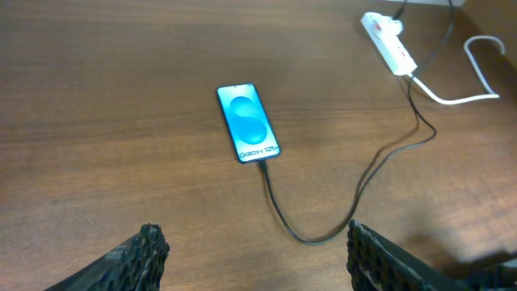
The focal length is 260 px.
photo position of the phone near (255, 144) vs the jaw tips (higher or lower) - higher
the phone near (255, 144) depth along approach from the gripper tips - 331 mm
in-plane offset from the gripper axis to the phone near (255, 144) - 6 mm left; 121 mm down
